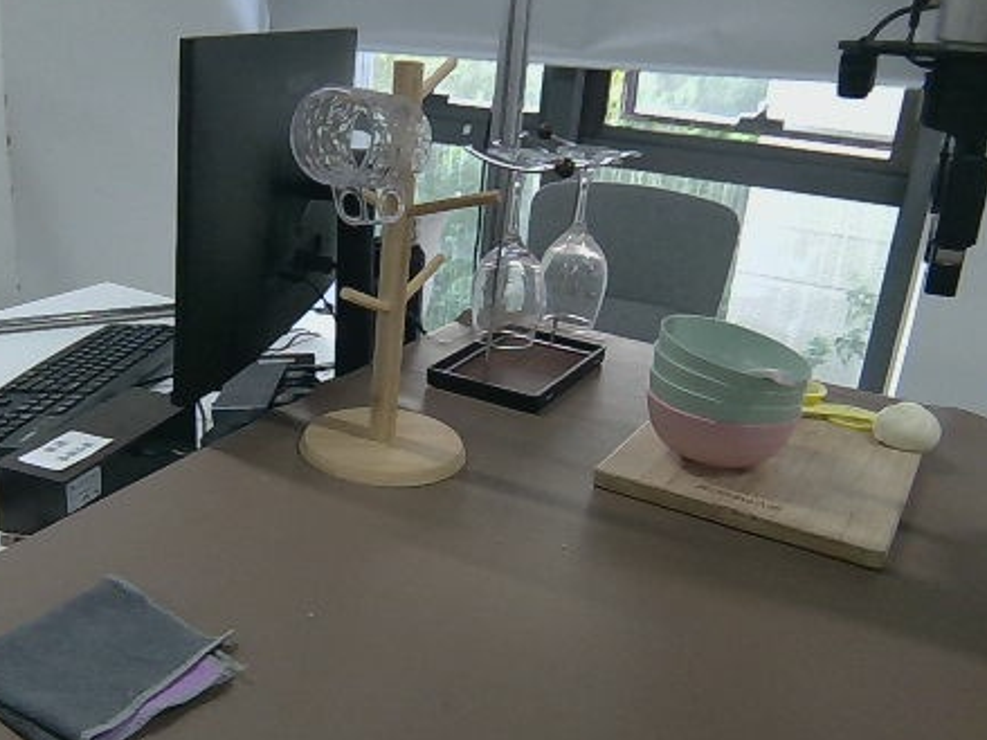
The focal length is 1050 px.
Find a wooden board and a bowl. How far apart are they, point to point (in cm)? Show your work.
Wooden board: pixel (832, 495), depth ~ 89.0 cm
Bowl: pixel (711, 444), depth ~ 88.8 cm
Difference across the image ~ 11.3 cm
Depth difference = 89.0 - 88.8 = 0.2 cm
Total distance = sqrt(difference across the image**2 + depth difference**2) = sqrt(11.3**2 + 0.2**2) = 11.3 cm
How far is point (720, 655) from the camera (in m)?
0.69
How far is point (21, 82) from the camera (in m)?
2.19
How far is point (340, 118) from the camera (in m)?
0.78
